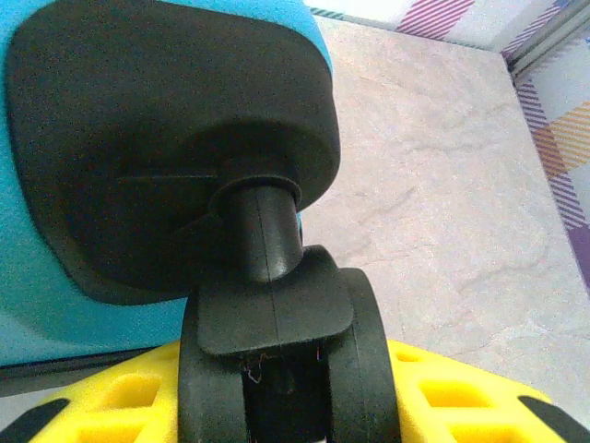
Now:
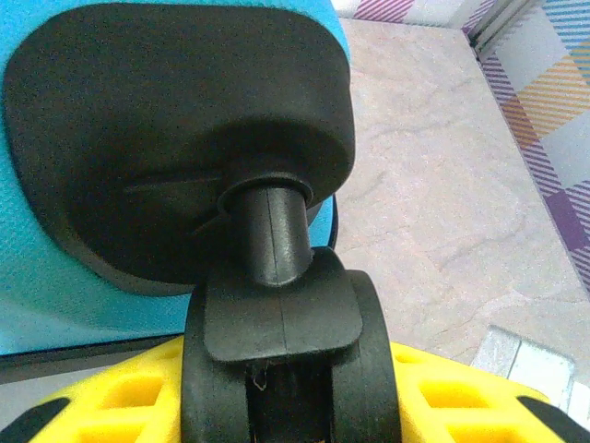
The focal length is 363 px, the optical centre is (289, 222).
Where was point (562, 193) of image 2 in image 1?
[585, 228]
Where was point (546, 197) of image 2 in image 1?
[569, 231]
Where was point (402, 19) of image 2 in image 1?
[443, 37]
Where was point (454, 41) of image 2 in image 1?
[492, 65]
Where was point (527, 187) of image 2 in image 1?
[552, 219]
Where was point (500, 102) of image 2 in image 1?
[531, 130]
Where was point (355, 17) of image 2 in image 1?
[397, 30]
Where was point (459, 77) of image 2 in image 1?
[494, 101]
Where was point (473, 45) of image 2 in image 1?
[510, 70]
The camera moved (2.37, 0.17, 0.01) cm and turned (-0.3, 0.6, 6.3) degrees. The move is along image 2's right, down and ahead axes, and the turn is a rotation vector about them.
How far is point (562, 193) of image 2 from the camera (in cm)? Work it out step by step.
Same point in image 1: (585, 228)
Lens distortion: small
Corrected for the turn = (585, 228) rotated by (0.3, -0.6, -6.3) degrees = (578, 194)
Shift in x = 578 - 562 = 16 px
Pixels from centre = 578 - 289 = 289 px
Depth = (focal length · move right - pixels from centre · move ahead) / shift = (363 · 2.37 - 289 · 0.01) / 16 = (860.31 - 2.89) / 16 = 857.42 / 16 = 53.6 cm
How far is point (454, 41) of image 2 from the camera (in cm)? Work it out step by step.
Same point in image 1: (492, 65)
Lens distortion: small
Corrected for the turn = (492, 65) rotated by (0.3, -0.6, -6.3) degrees = (469, 43)
Shift in x = 469 - 454 = 15 px
Pixels from centre = 469 - 289 = 180 px
Depth = (focal length · move right - pixels from centre · move ahead) / shift = (363 · 2.37 - 180 · 0.01) / 15 = (860.31 - 1.8) / 15 = 858.51 / 15 = 57.2 cm
